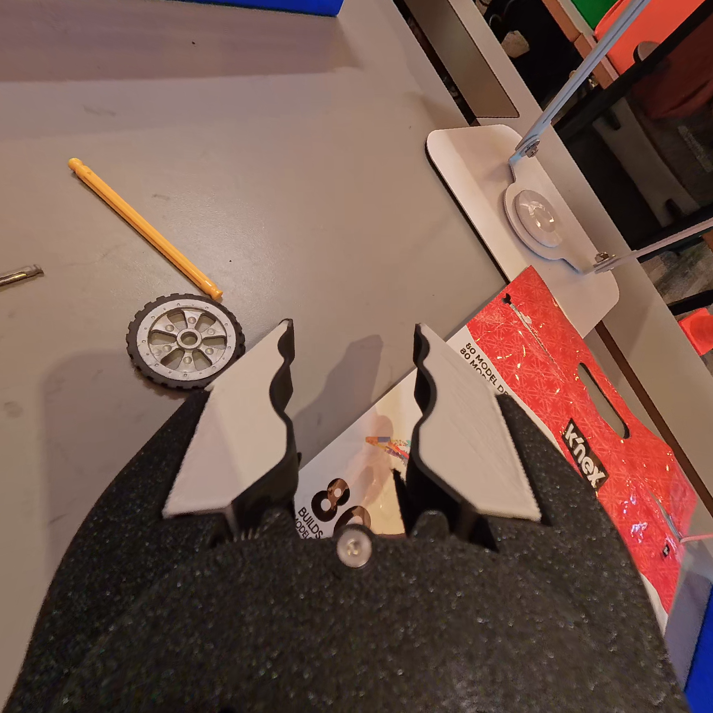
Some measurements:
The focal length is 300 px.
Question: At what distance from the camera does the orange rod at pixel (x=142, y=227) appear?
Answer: 140 millimetres.

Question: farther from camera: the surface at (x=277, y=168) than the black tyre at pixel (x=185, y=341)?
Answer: Yes.

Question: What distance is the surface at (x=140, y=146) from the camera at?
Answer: 157 millimetres.

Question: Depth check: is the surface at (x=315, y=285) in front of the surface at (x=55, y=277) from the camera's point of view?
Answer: No.

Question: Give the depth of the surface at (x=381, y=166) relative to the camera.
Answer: 231 millimetres.

